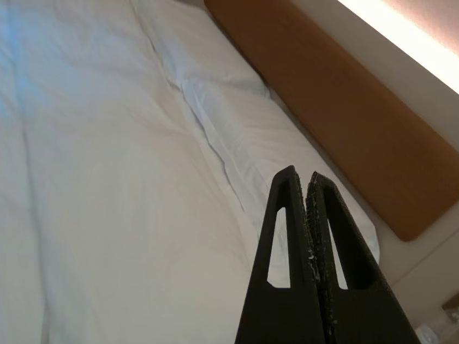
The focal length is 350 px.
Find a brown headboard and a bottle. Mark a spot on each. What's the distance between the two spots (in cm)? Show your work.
Brown headboard: pixel (410, 175), depth: about 110.0 cm
Bottle: pixel (437, 330), depth: about 103.4 cm
Gap across the image: about 46.8 cm
Depth gap = 110.0 - 103.4 = 6.6 cm
Total distance = sqrt(gap across the image^2 + depth gap^2) = sqrt(46.8^2 + 6.6^2) = 47.3 cm
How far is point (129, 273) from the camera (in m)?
0.627
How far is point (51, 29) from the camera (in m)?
1.144
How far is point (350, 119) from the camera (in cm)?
126.3
